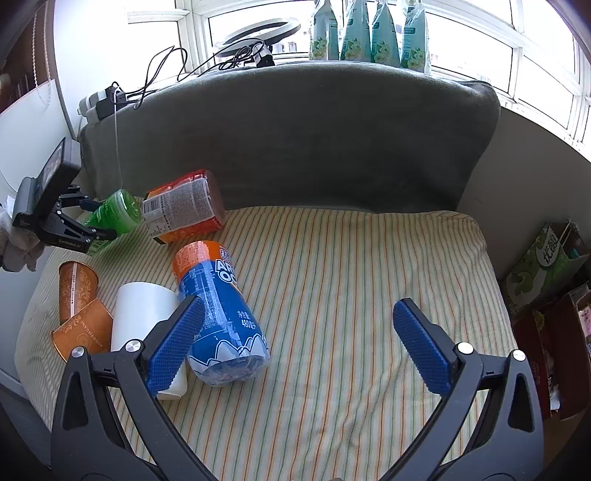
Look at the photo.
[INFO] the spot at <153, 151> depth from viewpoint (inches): 13
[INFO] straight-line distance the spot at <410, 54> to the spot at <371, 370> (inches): 20
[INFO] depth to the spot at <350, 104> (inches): 10
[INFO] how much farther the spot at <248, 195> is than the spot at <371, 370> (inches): 8
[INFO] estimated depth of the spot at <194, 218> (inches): 10
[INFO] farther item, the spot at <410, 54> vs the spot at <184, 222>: spot at <410, 54>
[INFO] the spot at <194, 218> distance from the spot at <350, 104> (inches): 10
